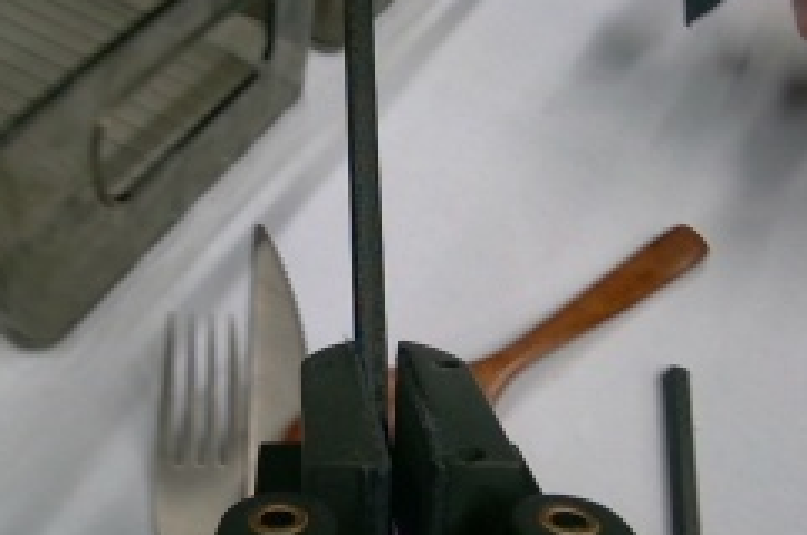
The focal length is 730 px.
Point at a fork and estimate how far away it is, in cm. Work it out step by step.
Pixel: (202, 382)
Endpoints: (160, 451), (244, 456)
Apparent size = sqrt((244 - 160)^2 + (456 - 451)^2) = 84 px
Physical size: about 2.3 cm
Depth = focal length * physical size / apparent size = 730 * 2.3 / 84 = 20.0 cm
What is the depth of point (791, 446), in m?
0.22
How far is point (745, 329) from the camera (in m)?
0.25
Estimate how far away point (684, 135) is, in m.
0.30
